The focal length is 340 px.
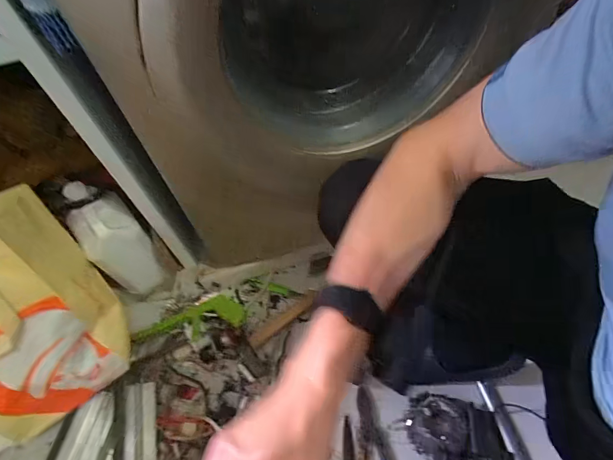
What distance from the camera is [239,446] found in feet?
0.735

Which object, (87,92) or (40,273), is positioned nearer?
(87,92)

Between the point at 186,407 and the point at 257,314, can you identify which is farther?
the point at 257,314

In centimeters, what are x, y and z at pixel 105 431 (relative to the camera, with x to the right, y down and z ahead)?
(-39.0, 39.1, 67.0)

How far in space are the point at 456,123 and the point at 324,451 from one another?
276 mm

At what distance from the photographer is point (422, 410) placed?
0.635 m

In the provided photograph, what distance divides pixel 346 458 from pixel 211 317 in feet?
1.255

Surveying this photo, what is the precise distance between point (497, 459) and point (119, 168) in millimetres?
802

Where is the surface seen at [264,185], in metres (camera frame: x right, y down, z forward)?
(-0.067, -0.072, 0.549)

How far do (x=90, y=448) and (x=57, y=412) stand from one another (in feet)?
0.415

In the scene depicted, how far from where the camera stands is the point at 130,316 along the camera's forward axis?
2.698 feet

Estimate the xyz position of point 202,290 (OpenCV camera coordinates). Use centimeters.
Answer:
(-23.7, 13.7, 78.6)

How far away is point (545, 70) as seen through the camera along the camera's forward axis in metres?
0.215

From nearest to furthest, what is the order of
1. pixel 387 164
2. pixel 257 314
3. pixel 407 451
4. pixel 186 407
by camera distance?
pixel 387 164
pixel 407 451
pixel 186 407
pixel 257 314

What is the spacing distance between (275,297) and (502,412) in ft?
1.657

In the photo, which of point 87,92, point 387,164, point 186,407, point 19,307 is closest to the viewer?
point 387,164

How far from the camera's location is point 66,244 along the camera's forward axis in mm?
596

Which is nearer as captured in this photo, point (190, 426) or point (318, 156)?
point (318, 156)

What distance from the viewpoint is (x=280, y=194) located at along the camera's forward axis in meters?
0.571

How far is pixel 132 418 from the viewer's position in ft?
2.163

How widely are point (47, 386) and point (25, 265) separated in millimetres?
209

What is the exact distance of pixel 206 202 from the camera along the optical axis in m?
0.581

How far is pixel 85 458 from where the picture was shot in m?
0.653
